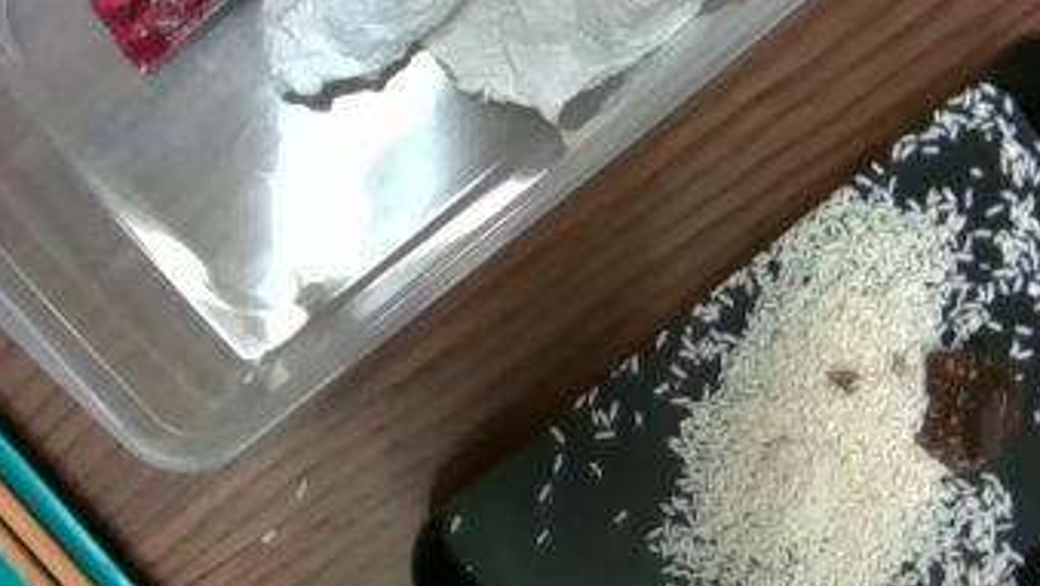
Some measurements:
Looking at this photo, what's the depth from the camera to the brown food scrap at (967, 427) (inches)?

Around 13.4 inches.

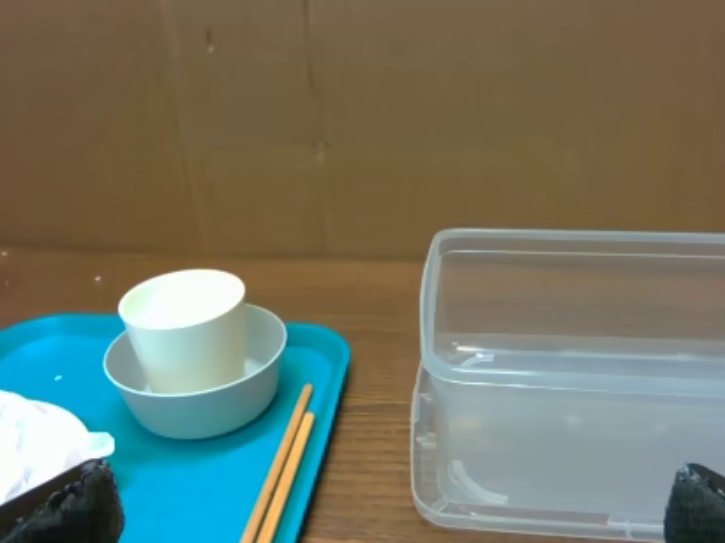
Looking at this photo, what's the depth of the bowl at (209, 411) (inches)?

Around 13.8 inches.

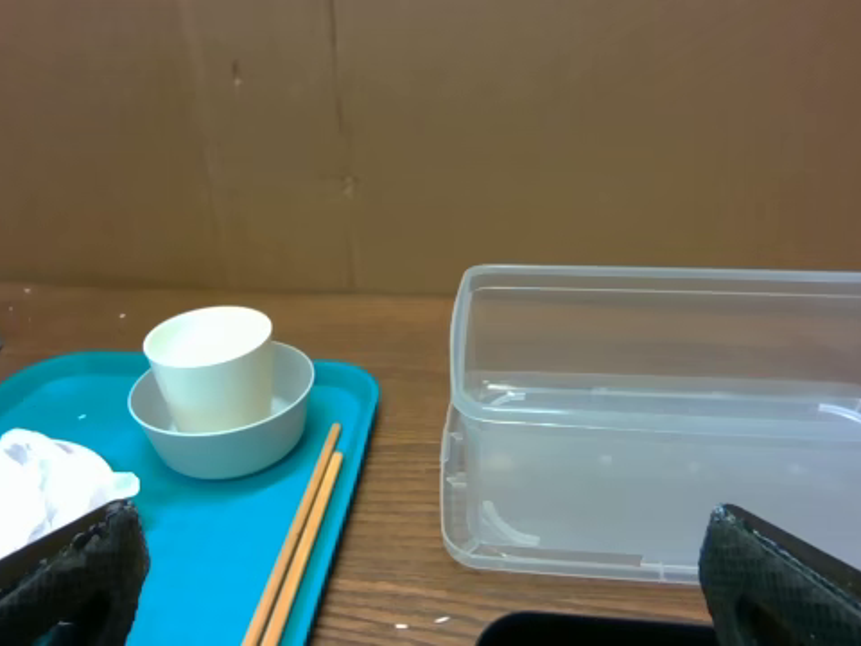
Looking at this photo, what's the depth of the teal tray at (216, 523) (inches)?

Around 13.4 inches.

